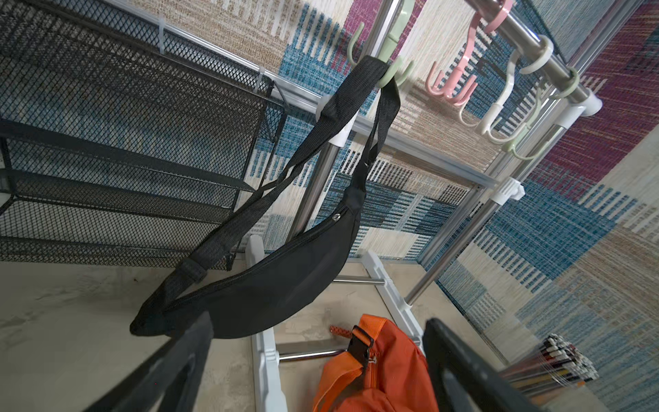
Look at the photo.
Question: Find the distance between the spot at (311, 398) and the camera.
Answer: 38.6 cm.

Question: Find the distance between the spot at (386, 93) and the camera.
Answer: 26.3 cm.

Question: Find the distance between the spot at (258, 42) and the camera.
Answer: 37.3 cm.

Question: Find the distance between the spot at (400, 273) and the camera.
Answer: 81.2 cm.

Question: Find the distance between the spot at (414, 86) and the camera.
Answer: 51.5 cm.

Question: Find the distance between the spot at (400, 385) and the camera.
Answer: 35.9 cm.

